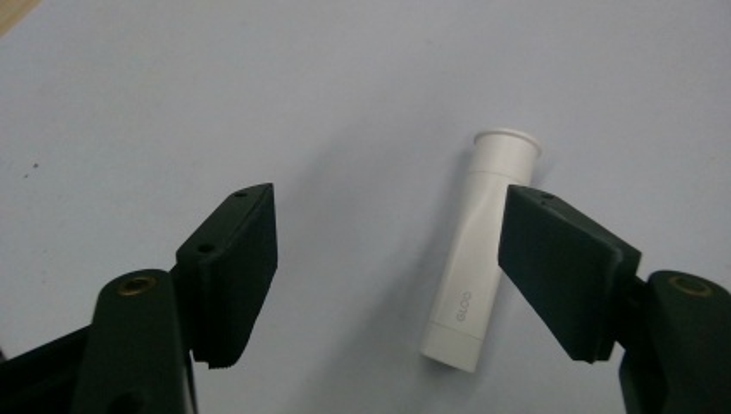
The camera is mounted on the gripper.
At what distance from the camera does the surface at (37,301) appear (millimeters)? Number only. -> 178
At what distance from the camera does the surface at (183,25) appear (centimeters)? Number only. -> 21.7
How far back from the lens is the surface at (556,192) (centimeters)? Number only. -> 16.0
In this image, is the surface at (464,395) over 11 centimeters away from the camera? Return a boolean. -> true
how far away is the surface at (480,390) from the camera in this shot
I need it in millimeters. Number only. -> 143
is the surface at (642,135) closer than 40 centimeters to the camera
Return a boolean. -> true
